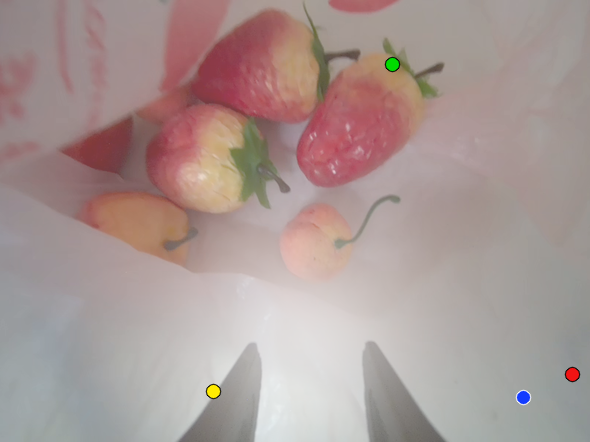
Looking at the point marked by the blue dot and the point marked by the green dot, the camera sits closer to the point marked by the green dot.
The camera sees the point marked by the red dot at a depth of 14.4 centimetres.
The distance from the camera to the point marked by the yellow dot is 15.7 centimetres.
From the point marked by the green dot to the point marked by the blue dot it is 20.1 centimetres.
